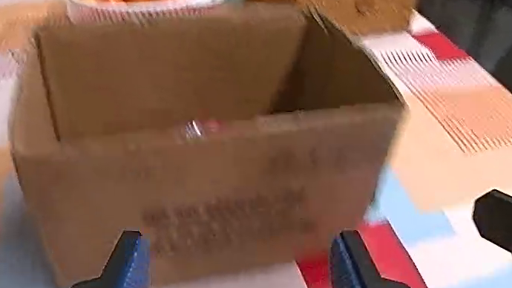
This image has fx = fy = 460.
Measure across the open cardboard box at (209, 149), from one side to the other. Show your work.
True size ≈ 20.0 cm
Edges: (193, 11), (225, 274)
Size in pixels = √((225 - 193)² + (274 - 11)²) = 265 px
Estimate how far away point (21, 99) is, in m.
0.246
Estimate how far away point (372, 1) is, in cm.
65.0
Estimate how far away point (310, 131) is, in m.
0.250
